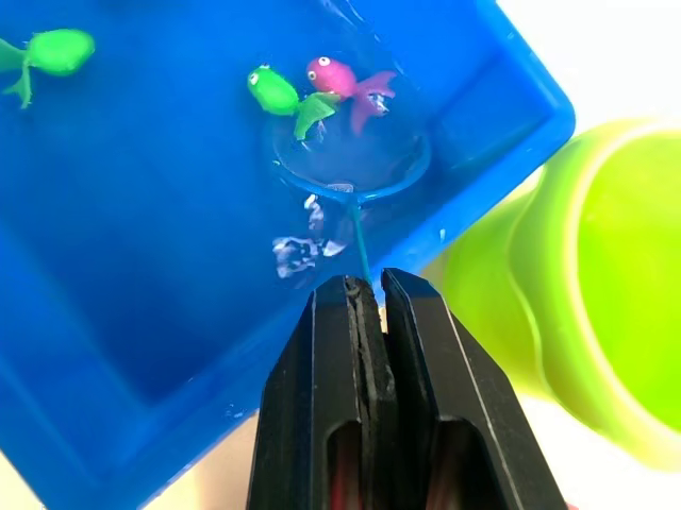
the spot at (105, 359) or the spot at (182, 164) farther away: The spot at (182, 164).
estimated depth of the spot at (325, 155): 18 cm.
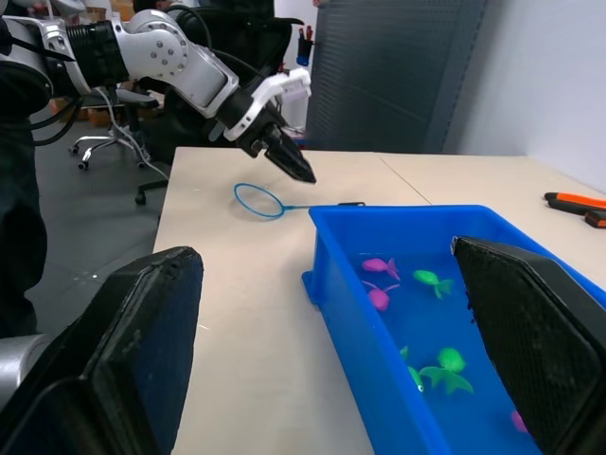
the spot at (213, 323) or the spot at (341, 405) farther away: The spot at (213, 323).
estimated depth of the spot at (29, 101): 35 cm.
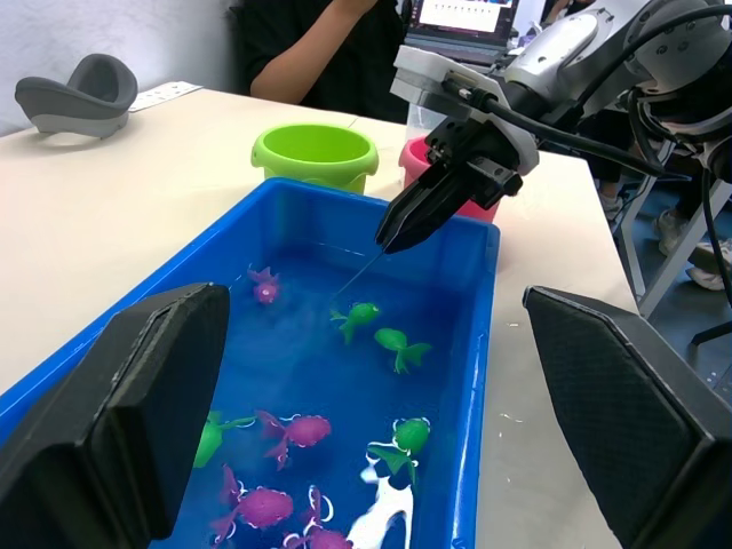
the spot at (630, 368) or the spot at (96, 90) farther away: The spot at (96, 90).
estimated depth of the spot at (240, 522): 21 cm.
